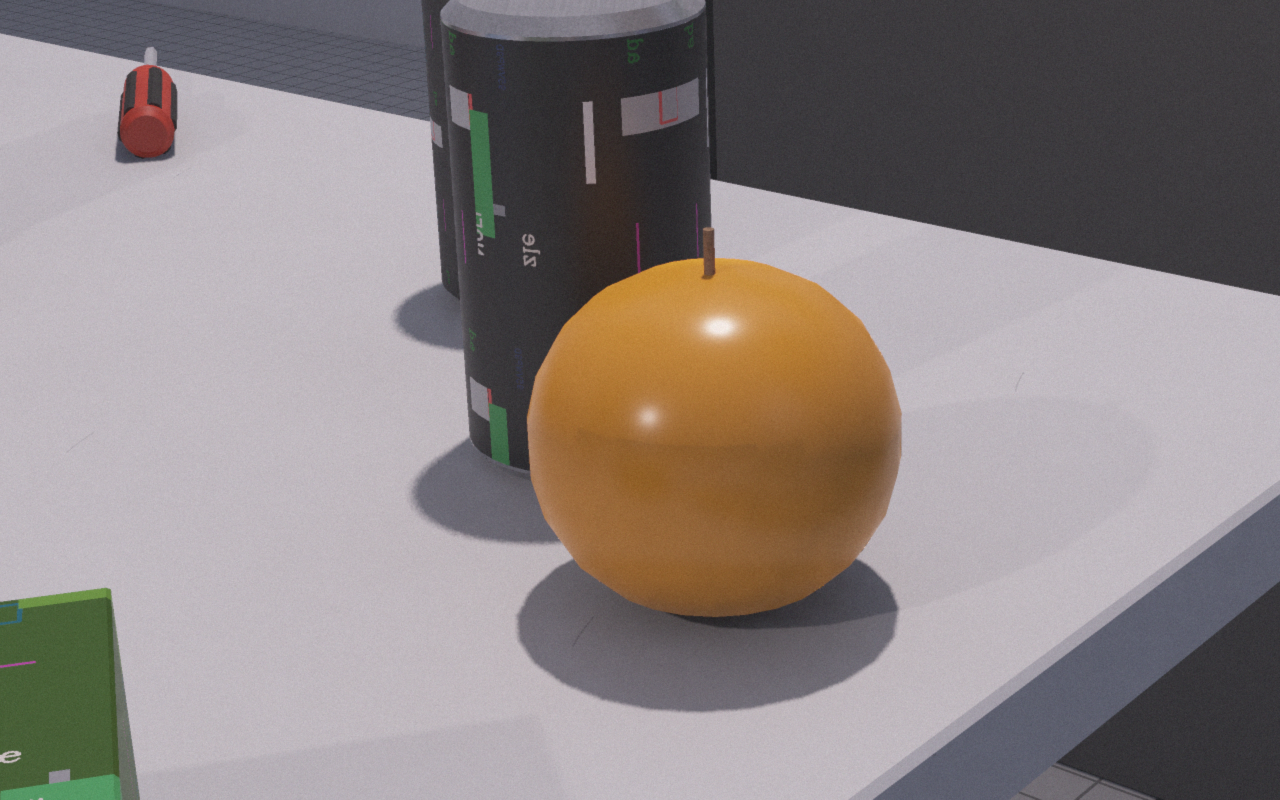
In this picture, how far from the camera is the screwdriver at pixel x=148, y=109? Tell me briefly.
About 875mm.
depth from camera for the can at pixel x=565, y=175
Tell me briefly.
Close to 548mm.
At what distance from the camera does the spot at x=465, y=101 appear? Tell me briefly.
Its depth is about 555mm.
Could you estimate how far the spot at x=701, y=292 is from the camera? Tell me briefly.
489mm.
the depth at the spot at x=894, y=403? Tell me briefly.
Somewhere near 500mm.
Range to the spot at x=908, y=482? Tell me briefly.
Somewhere near 579mm.
